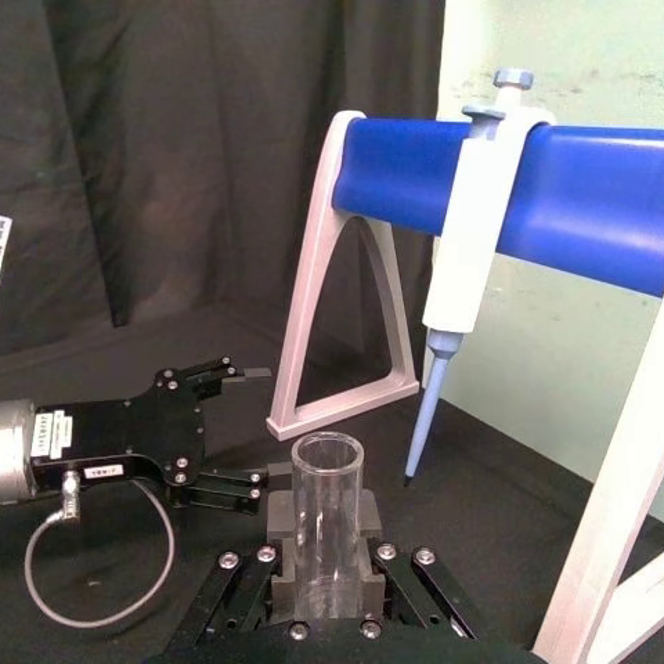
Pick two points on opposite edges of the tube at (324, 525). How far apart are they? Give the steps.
True span ≈ 1.6 cm
Edge pixels: (296, 525), (358, 525)
Span in pixels = 358 - 296 = 62 px
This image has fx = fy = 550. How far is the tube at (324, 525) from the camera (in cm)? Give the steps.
Distance = focal length * true span / span in pixels = 550 * 1.6 / 62 = 14.2 cm
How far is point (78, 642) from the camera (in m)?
0.325
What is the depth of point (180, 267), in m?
0.784
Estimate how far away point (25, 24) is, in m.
0.574
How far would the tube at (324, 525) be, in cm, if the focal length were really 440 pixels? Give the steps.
Distance = focal length * true span / span in pixels = 440 * 1.6 / 62 = 11.4 cm
